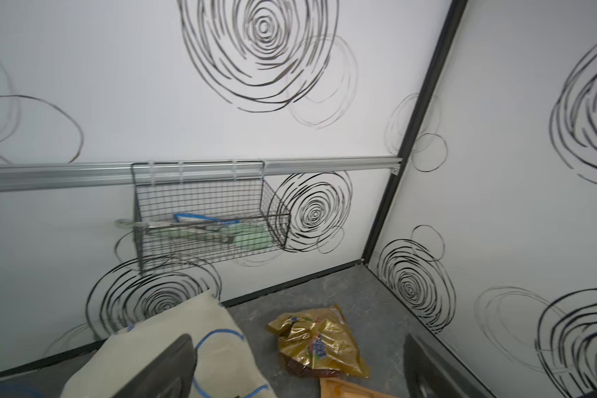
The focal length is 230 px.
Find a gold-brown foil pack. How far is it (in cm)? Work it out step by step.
Location: (319, 350)
Edges: (286, 363), (351, 332)
Span in pixels = sqrt((351 - 286)^2 + (363 - 332)^2) = 72 px
Physical span ≈ 19.5 cm
Depth = focal length * physical span / span in pixels = 230 * 19.5 / 72 = 62.3 cm
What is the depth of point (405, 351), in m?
0.091
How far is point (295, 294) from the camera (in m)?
0.789
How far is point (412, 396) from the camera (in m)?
0.085
